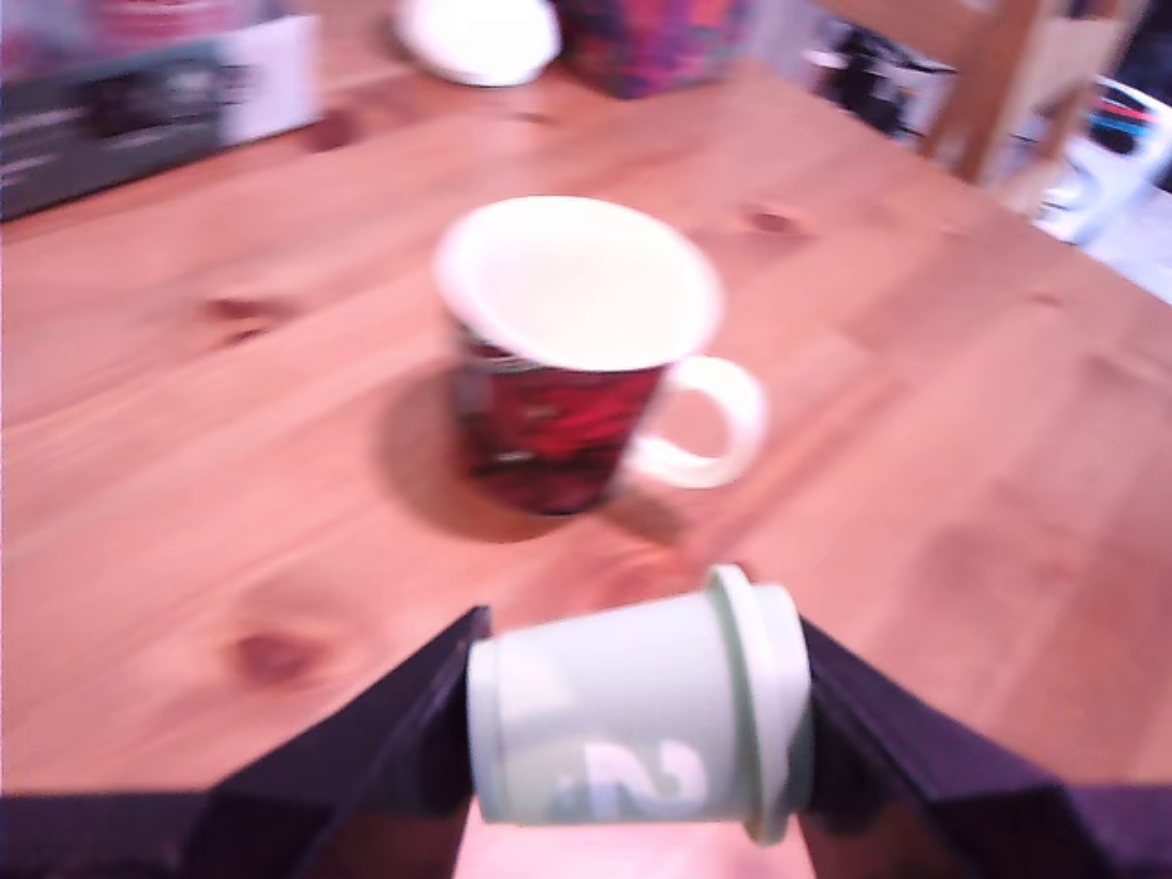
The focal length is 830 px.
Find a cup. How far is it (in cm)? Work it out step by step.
Pixel: (583, 306)
Opposite edges: (569, 197), (620, 463)
Span in pixels = sqrt((620 - 569)**2 + (463 - 197)**2) = 271 px
Physical span ~ 9.0 cm
Depth = focal length * physical span / span in pixels = 830 * 9.0 / 271 = 27.6 cm
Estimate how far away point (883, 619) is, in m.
0.287
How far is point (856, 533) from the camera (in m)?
0.311
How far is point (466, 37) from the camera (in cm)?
45.6
